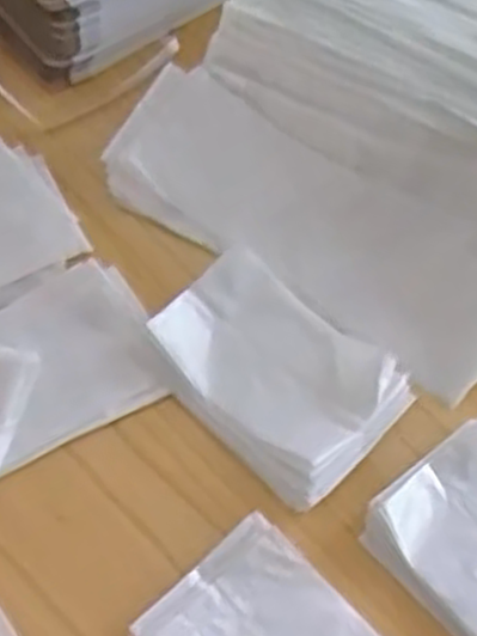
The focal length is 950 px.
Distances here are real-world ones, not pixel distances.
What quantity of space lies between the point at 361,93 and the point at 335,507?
9.32 inches

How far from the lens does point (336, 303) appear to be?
0.553 metres

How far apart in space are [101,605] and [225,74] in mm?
304

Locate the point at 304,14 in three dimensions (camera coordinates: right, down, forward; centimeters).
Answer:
(4.0, -18.4, 56.7)

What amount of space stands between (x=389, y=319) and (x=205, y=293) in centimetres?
10.6

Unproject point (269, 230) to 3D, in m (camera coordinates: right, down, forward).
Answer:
(0.019, -0.052, 0.564)

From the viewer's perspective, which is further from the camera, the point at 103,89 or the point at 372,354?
the point at 103,89

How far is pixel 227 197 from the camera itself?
1.859 ft

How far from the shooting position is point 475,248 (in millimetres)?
529

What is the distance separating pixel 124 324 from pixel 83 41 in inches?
8.06

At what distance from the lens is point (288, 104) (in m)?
0.561

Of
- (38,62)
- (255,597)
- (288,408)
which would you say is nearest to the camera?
(255,597)

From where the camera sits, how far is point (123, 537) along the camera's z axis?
0.481 m

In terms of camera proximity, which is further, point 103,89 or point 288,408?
point 103,89

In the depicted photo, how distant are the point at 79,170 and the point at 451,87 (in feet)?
0.767

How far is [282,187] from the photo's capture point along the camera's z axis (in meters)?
0.564

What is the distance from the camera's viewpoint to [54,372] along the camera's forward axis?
51.3 centimetres

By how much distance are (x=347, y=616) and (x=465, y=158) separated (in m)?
0.256

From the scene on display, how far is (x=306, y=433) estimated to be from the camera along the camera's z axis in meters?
0.494

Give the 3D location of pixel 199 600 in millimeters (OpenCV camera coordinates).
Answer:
(-18, 130, 452)

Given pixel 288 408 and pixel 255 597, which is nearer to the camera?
pixel 255 597

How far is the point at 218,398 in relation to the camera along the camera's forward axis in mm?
511

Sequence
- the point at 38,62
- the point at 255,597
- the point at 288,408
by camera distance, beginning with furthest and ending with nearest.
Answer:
the point at 38,62, the point at 288,408, the point at 255,597
